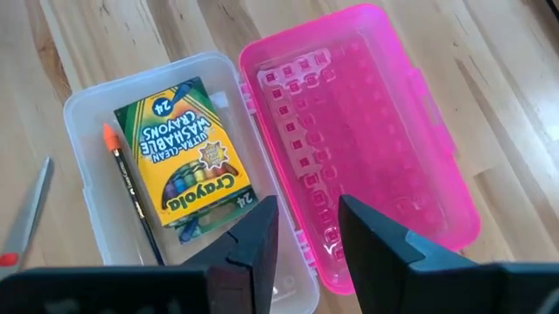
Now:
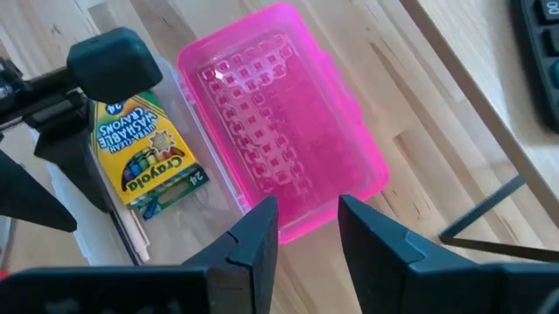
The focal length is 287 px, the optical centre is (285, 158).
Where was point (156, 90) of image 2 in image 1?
[211, 93]
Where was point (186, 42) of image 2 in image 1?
[249, 39]
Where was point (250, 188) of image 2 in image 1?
[308, 220]
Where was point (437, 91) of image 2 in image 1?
[530, 125]
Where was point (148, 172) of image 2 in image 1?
[193, 190]
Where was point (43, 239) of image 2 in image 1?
[64, 252]
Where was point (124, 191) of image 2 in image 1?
[164, 209]
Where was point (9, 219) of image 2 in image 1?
[29, 225]
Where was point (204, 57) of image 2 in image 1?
[267, 58]
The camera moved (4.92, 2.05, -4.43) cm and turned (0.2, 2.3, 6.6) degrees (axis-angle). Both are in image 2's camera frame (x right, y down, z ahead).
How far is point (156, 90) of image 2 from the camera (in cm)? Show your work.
Same point in image 1: (211, 93)
Lens distortion: small
With the camera's turn undone = (211, 93) rotated by (-0.2, -2.3, -6.6) degrees = (192, 103)
Shift in x = 192 − 156 = 36 px
Pixels from centre = 192 − 285 = -93 px
Depth = (focal length × move right − pixels from centre × move ahead) ÷ shift = (287 × 4.92 − (-93) × (-4.43)) ÷ 36 = (1412.04 − 411.99) ÷ 36 = 1000.05 ÷ 36 = 27.8 cm
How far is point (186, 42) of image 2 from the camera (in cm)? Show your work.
Same point in image 1: (249, 39)
Lens distortion: small
With the camera's turn undone = (249, 39) rotated by (-0.2, -2.3, -6.6) degrees = (224, 45)
Shift in x = 224 − 186 = 38 px
Pixels from centre = 224 − 285 = -61 px
Depth = (focal length × move right − pixels from centre × move ahead) ÷ shift = (287 × 4.92 − (-61) × (-4.43)) ÷ 38 = (1412.04 − 270.23) ÷ 38 = 1141.81 ÷ 38 = 30.0 cm
